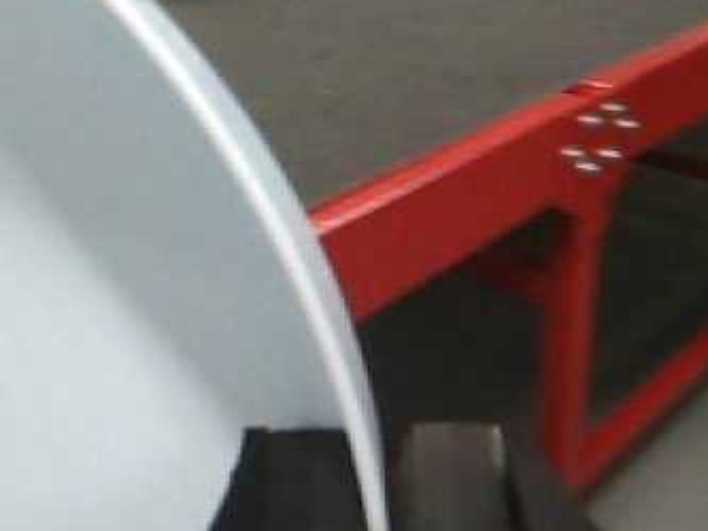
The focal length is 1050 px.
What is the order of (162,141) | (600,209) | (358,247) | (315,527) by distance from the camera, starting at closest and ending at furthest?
(315,527)
(162,141)
(358,247)
(600,209)

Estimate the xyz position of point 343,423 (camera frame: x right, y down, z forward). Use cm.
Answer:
(-0.1, 1.6, 11.1)

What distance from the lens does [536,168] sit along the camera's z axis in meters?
1.01

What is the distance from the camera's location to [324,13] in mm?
1363

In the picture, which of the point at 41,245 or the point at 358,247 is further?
the point at 358,247

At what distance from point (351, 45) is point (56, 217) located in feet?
3.70

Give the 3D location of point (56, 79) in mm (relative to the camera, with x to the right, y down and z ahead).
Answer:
(-35, -22, 123)

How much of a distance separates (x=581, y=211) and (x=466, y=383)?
0.93 meters

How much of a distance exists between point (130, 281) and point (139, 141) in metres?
0.02

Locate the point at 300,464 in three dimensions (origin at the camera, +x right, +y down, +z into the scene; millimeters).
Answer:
(-5, 20, 105)

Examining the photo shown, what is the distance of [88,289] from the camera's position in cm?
13.7

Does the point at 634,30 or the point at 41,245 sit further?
the point at 634,30

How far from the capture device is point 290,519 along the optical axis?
96 millimetres

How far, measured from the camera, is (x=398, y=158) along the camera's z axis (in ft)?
3.07

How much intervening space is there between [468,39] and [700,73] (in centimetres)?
26.9

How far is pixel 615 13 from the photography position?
1319mm

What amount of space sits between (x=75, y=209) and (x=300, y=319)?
3.9 cm

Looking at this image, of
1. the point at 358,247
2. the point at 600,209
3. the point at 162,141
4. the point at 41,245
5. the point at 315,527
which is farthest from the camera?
the point at 600,209

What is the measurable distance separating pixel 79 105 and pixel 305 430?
0.05 m

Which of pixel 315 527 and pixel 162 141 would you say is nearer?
pixel 315 527

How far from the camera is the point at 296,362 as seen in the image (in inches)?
4.56

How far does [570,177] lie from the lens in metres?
1.05

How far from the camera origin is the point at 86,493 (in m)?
0.14
